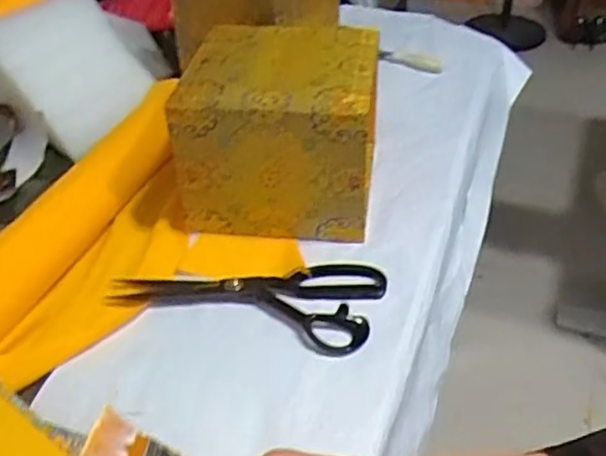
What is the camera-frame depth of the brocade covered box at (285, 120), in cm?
66.3
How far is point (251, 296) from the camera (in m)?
0.57
